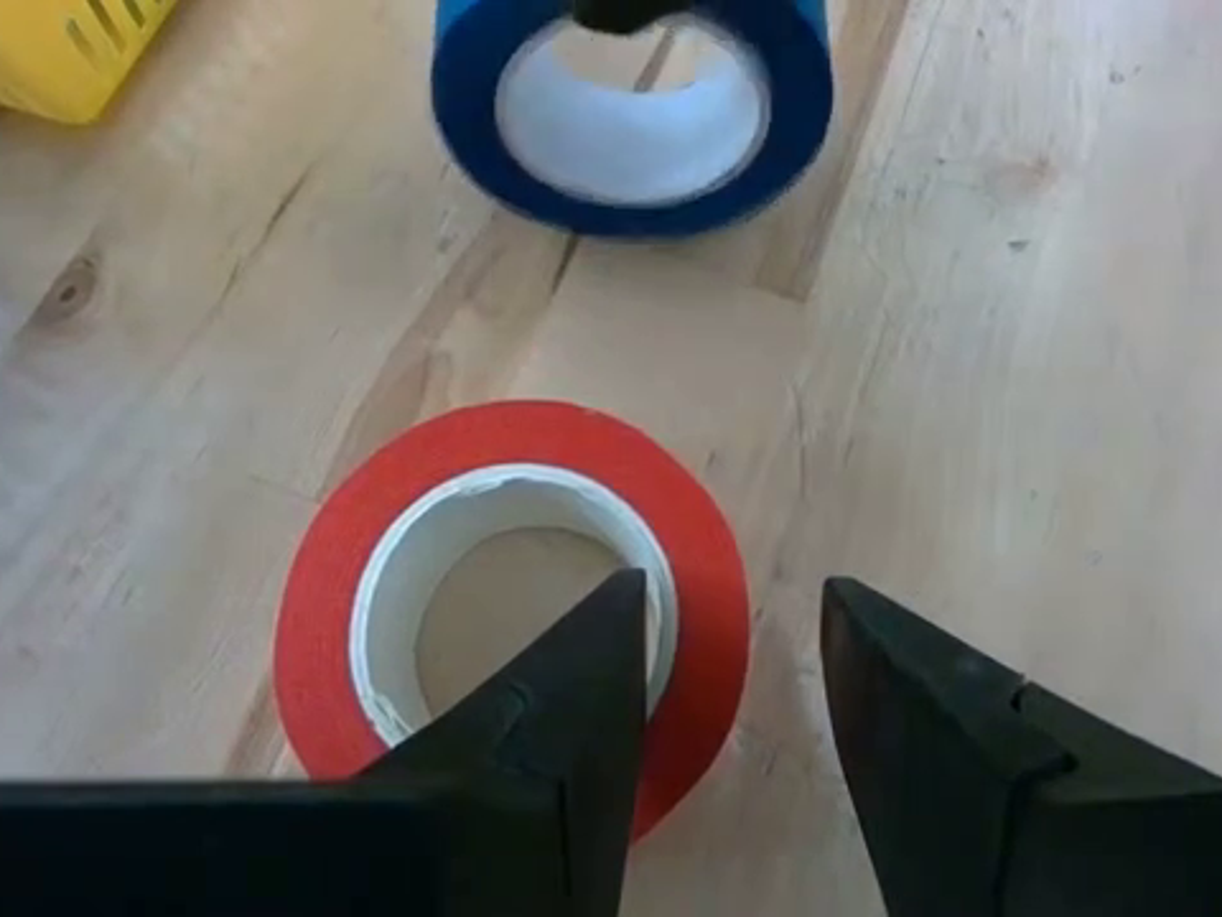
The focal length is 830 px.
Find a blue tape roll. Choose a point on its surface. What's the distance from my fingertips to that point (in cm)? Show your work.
Where the fingertips would meet: pixel (737, 610), depth ≈ 11.0 cm
Blue tape roll: pixel (492, 52), depth ≈ 11.2 cm
Forward = object depth - fingertip depth = 11.2 - 11.0 = 0.2 cm
Right of the fingertips ≈ -3.3 cm
Down from the fingertips ≈ -7.6 cm
Distance = √(forward² + right² + down²) = √(0.2² + (-3.3)² + (-7.6)²) = 8.3 cm
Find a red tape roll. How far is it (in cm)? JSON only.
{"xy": [520, 434], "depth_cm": 11.5}
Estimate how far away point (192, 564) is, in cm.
13.3
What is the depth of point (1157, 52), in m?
0.171
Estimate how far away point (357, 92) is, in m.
0.166
